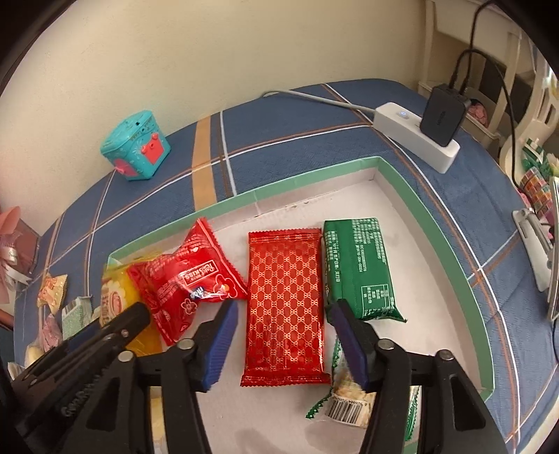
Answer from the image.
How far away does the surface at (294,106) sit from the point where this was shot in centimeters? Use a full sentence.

The scene depth at the surface at (294,106) is 27.9 cm.

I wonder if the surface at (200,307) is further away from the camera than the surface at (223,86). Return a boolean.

false

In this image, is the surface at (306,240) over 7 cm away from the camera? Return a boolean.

true

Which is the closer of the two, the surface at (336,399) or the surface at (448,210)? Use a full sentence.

In this photo, of the surface at (336,399) and the surface at (448,210), the one closer to the camera is the surface at (336,399).

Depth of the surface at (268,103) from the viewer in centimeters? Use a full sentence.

The surface at (268,103) has a depth from the camera of 29.7 cm.

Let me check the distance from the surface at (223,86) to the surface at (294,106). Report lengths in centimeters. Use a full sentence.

Taking depth into account, the surface at (223,86) and the surface at (294,106) are 13.1 cm apart.

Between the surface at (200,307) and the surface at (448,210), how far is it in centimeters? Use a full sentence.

The Euclidean distance from the surface at (448,210) to the surface at (200,307) measures 25.1 cm.

